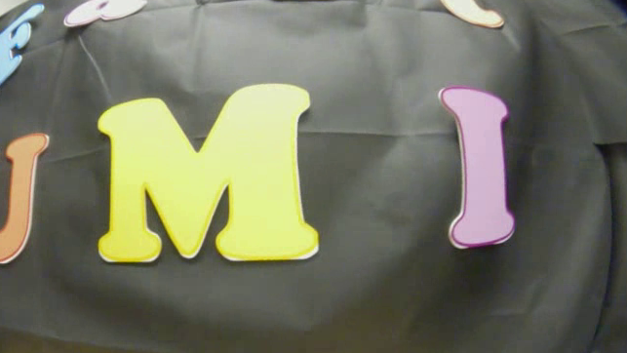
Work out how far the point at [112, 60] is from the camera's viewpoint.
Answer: about 19.0 inches
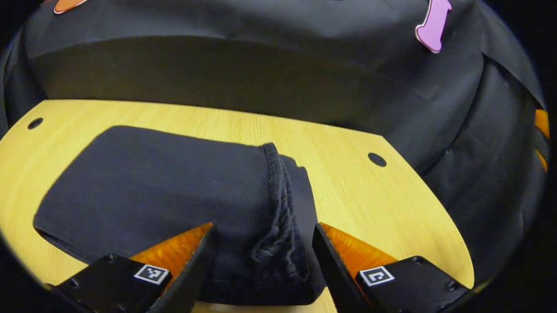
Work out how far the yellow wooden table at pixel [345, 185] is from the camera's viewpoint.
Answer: about 11.0 inches
